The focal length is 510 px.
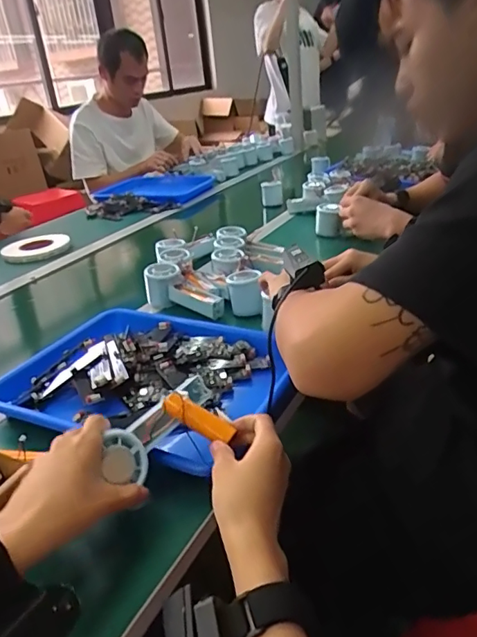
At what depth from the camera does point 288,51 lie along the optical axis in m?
1.983

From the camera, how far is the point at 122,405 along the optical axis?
589 mm

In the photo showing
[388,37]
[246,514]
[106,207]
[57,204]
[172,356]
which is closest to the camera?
[246,514]

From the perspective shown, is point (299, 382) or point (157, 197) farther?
point (157, 197)

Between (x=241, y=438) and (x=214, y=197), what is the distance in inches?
48.31

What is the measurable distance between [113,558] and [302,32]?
2.729m

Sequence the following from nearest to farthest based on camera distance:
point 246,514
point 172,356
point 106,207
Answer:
point 246,514 → point 172,356 → point 106,207

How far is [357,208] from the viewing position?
3.209 feet

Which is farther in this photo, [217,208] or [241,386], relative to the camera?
[217,208]

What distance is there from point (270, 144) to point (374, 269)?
1.690 meters

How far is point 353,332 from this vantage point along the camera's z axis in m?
0.358

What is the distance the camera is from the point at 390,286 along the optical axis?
1.315ft

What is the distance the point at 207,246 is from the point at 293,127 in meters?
1.185

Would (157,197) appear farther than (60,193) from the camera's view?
No

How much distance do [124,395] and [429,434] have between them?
34.4cm

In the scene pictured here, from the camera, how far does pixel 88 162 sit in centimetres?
191.5

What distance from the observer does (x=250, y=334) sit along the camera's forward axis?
0.683m

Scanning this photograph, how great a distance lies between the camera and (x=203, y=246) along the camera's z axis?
102.0 cm

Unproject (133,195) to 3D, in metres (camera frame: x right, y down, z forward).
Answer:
(-0.304, -0.356, 1.467)

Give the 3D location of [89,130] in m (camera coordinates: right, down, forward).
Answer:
(-0.561, -0.709, 1.909)

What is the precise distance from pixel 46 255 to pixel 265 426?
2.800 feet

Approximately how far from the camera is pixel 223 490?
0.384m

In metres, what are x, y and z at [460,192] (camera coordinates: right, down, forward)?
(0.165, -0.094, 0.371)
